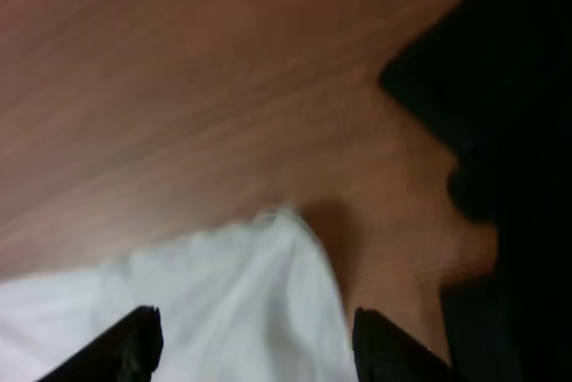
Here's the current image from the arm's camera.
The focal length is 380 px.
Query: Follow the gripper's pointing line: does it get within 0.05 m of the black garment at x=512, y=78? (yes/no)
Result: No.
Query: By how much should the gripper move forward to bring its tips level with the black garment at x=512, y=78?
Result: About 4.3 in.
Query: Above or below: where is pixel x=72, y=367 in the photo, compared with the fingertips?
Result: Below.
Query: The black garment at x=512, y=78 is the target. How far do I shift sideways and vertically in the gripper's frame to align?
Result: Right by 4.6 in, then up by 1.7 in.
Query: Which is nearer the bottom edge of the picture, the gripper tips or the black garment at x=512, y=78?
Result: The gripper tips.
